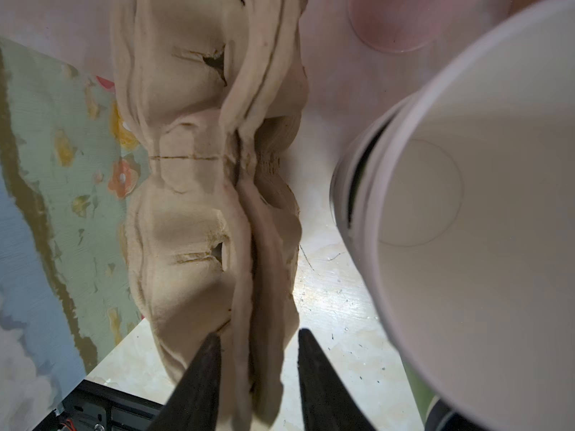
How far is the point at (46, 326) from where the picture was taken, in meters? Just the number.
0.138
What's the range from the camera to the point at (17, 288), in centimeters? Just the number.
12.3
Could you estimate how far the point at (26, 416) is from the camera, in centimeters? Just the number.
12.4
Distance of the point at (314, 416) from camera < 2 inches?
No
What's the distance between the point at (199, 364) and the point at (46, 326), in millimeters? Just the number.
142
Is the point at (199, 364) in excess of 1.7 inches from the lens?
Yes
